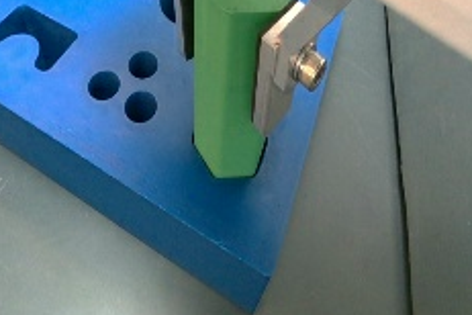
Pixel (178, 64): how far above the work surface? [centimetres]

It's 5.2 cm up.

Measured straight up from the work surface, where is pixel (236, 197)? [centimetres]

Its height is 5.1 cm.

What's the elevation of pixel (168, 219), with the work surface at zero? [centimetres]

Its height is 4.4 cm.

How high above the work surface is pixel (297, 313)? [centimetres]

It's 0.0 cm up.

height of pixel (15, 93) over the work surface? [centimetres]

It's 5.0 cm up.

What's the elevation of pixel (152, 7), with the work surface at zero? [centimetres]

It's 5.0 cm up.

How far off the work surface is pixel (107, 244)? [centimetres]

Its height is 0.0 cm.

